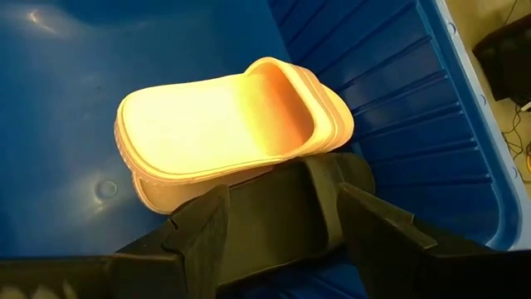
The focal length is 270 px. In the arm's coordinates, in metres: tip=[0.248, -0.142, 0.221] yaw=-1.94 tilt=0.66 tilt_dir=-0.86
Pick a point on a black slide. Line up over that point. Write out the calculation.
Black slide: pixel (286, 212)
Spot straight below the gripper: (207, 204)
Gap right in the picture ≈ 0.059 m
Gap up in the picture ≈ -0.007 m
Picture right, in the arm's axes = (cos(yaw), sin(yaw)) = (cos(-1.94), sin(-1.94)) = (-0.361, -0.933)
Picture up, in the arm's axes = (-sin(yaw), cos(yaw)) = (0.933, -0.361)
Move = gap right · picture right + gap up · picture up = 0.059 · (-0.361, -0.933) + (-0.007) · (0.933, -0.361) = (-0.028, -0.053) m
New position = tip + move = (0.248, -0.142) + (-0.028, -0.053) = (0.220, -0.195) m
Length of the move = √((-0.028)² + (-0.053)²) = 0.060 m
Lined up before moving (within 0.02 m)? 0.060 ≥ 0.02, so no
